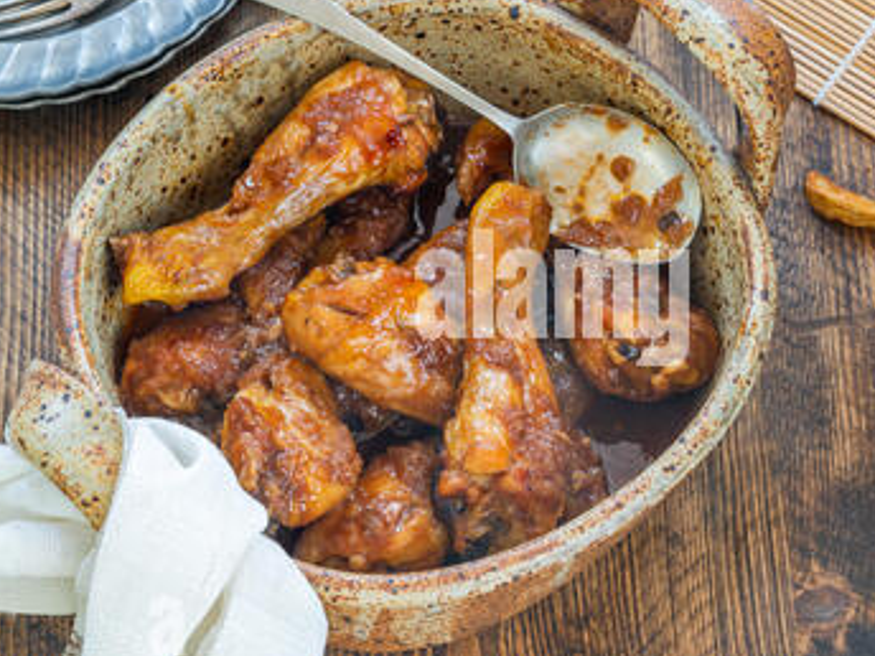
**Question:** What's the as-the-crow-flies distance from the glazed chicken piece at (509, 403) to the speckled glazed pot at (512, 80), in cm? A rough figure will do.
**Answer:** 13 cm

**Question:** depth of the spoon bowl at (609, 181)
Give it in cm. A rough figure will do.
**Answer:** 70 cm

**Question:** I want to know how far the speckled glazed pot at (512, 80) is from the camera. Give it in cm. A rough figure will do.
**Answer:** 71 cm

**Question:** What is the Euclidean distance between the surface at (774, 441) and the spoon bowl at (609, 181), in cm? A rough figure will do.
**Answer:** 12 cm

